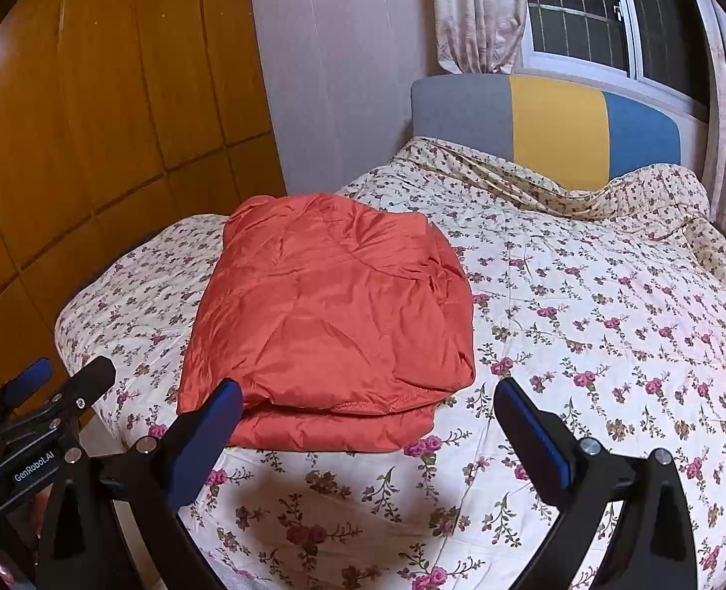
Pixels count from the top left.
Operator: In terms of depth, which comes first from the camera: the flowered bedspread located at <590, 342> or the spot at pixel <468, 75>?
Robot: the flowered bedspread located at <590, 342>
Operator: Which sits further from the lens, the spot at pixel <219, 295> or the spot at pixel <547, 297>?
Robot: the spot at pixel <547, 297>
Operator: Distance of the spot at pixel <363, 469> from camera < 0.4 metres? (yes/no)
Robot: yes
